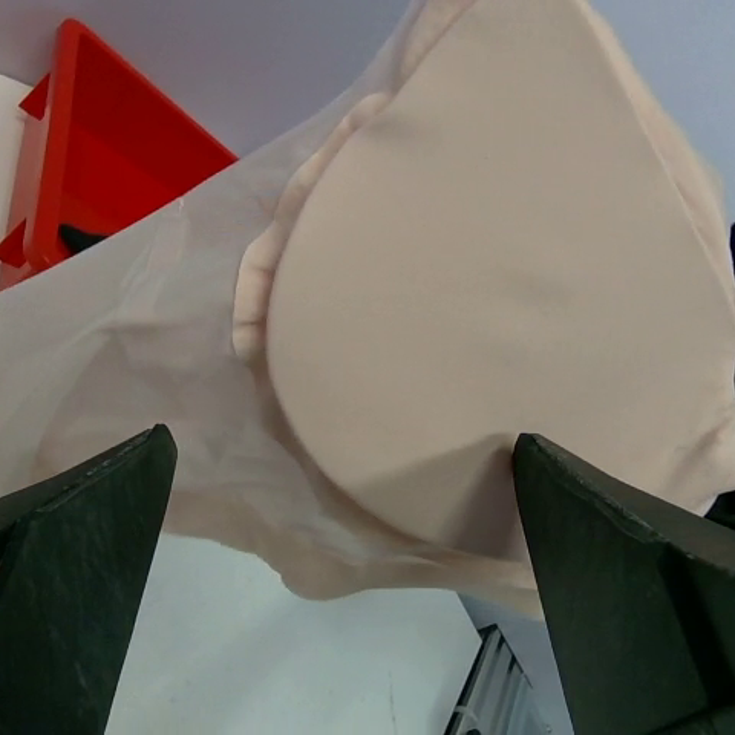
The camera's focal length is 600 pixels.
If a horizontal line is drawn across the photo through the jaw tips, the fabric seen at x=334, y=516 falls below it.
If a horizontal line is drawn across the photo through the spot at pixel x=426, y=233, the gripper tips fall below it.
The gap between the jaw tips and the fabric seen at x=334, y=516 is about 19 millimeters.
